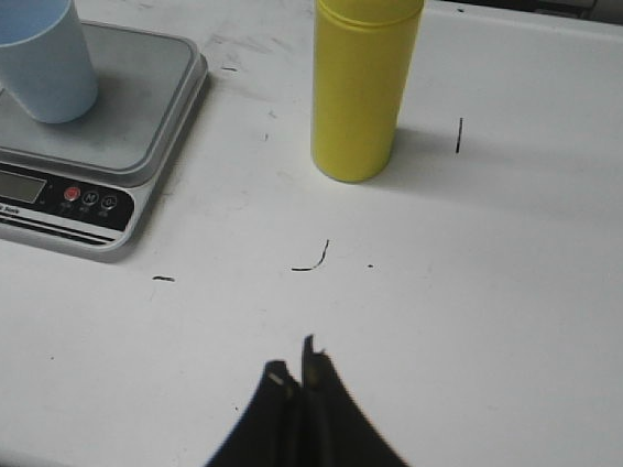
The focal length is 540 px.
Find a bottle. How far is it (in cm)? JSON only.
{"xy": [364, 37], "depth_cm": 30.5}
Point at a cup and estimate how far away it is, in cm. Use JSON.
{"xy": [30, 41], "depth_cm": 33.3}
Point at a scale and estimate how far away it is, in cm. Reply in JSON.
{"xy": [68, 187], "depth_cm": 40.1}
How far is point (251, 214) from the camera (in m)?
0.41
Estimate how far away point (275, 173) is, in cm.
43.2
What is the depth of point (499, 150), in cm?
44.0
